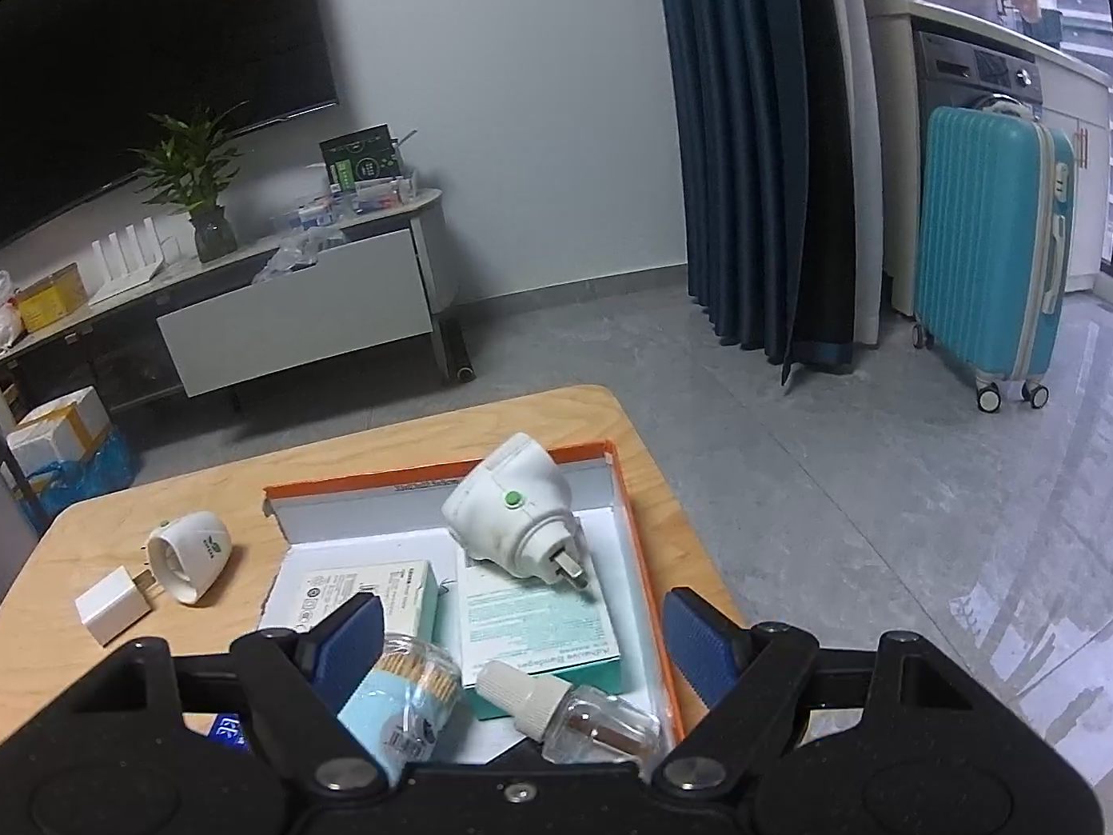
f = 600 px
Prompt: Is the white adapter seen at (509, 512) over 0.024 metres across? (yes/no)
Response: yes

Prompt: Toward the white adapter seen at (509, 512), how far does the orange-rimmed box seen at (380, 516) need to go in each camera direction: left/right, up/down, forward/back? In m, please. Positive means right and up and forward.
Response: [+0.084, +0.012, -0.105]

